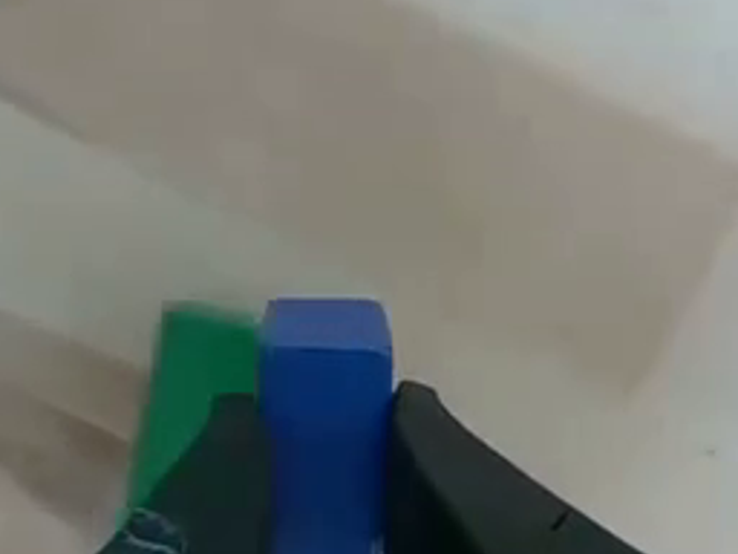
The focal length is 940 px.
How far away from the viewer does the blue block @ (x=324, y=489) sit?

101 mm

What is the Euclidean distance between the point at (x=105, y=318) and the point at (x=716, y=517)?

110 mm

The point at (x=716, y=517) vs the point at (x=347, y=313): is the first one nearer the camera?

no

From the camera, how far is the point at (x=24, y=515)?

163 mm

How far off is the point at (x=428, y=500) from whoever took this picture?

82 mm

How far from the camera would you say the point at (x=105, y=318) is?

161 mm

